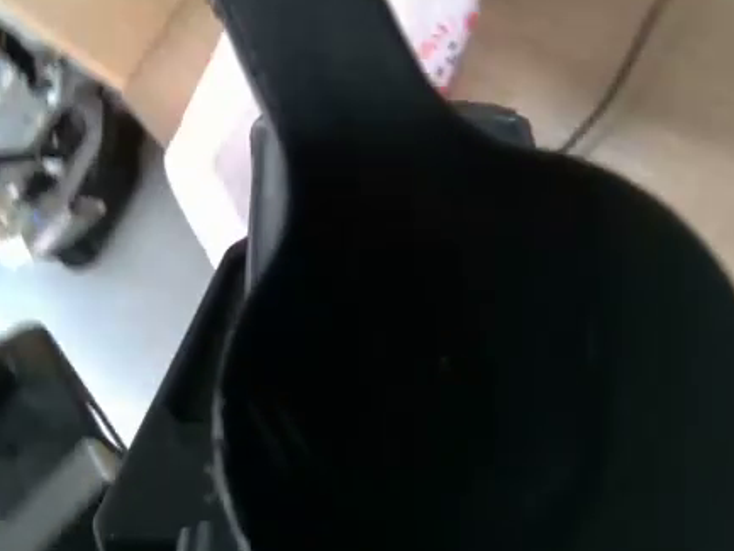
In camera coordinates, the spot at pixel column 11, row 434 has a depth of 1.6 feet.
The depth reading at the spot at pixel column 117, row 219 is 6.2 feet.
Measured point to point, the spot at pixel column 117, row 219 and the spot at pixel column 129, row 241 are 0.5 feet apart.
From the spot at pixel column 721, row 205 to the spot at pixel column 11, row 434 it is 2.0 feet.
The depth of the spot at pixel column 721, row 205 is 1.2 feet.
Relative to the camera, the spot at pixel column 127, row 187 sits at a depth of 6.2 feet.
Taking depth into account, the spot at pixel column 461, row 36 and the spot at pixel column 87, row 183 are 5.4 feet apart.
